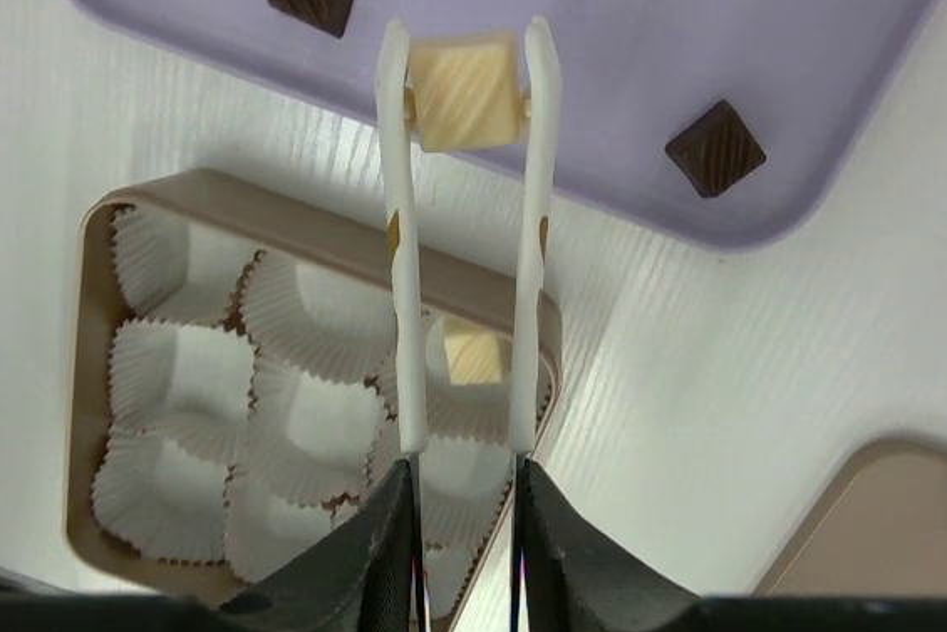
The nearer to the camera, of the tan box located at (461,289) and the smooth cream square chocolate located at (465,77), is the smooth cream square chocolate.
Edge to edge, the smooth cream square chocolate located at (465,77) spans 23mm.
